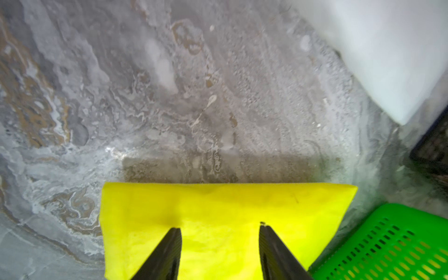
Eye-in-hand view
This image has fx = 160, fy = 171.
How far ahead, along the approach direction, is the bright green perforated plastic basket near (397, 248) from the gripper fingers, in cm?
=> 4.7
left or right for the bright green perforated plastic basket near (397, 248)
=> right
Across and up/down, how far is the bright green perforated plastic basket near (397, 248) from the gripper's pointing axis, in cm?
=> right by 20.5 and down by 9.8
